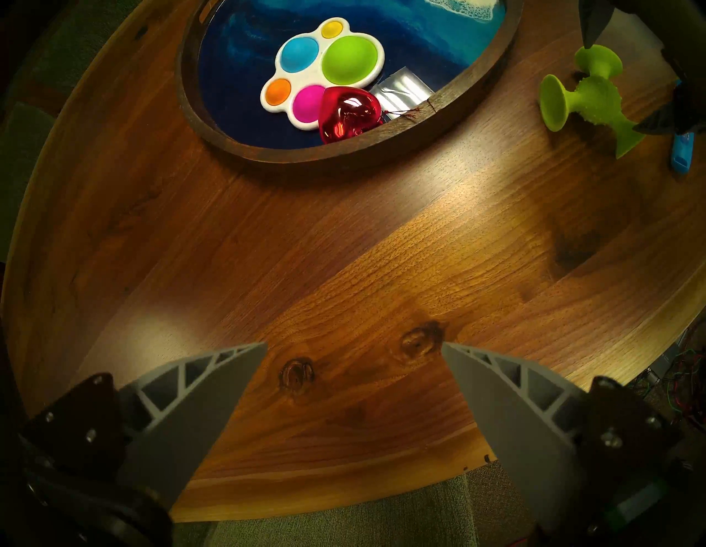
i need the depth for the surface at [262, 397]
A) 0.310 m
B) 0.040 m
C) 0.156 m
D) 0.079 m
Answer:
A) 0.310 m
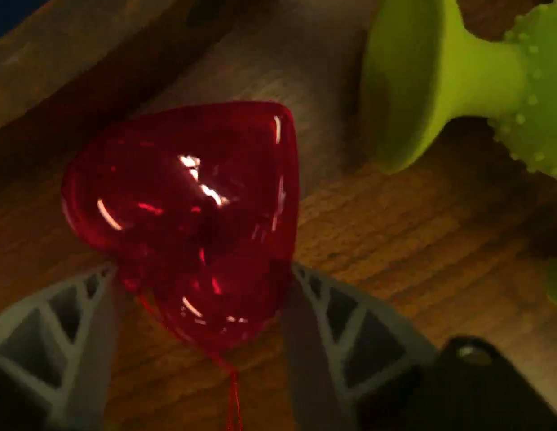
i need the depth for the surface at [94, 230]
A) 0.611 m
B) 0.197 m
C) 0.347 m
D) 0.112 m
Answer:
D) 0.112 m
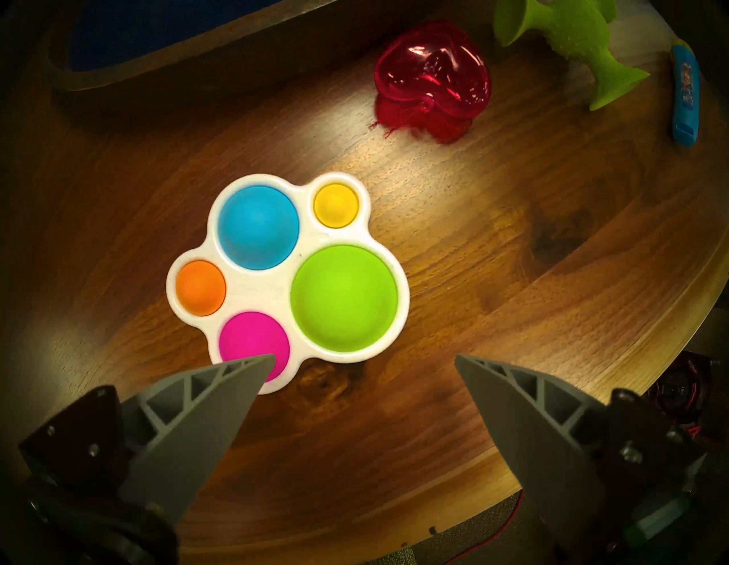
i need the depth for the surface at [418, 390]
A) 0.166 m
B) 0.256 m
Answer:
A) 0.166 m
